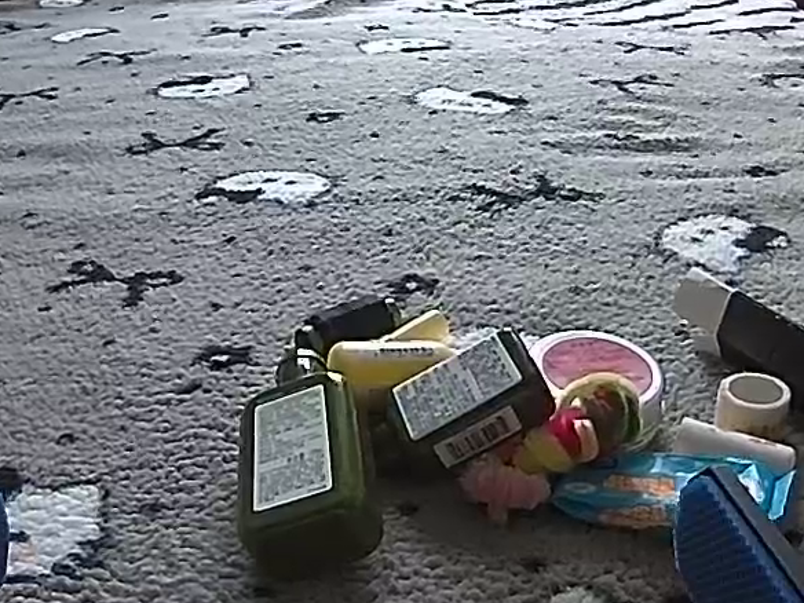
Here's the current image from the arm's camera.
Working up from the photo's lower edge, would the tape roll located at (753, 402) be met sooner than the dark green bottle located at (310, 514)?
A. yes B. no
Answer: B
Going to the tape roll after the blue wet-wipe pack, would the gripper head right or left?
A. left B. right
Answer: B
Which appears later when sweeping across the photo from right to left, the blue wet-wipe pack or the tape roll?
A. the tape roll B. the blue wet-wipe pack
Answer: B
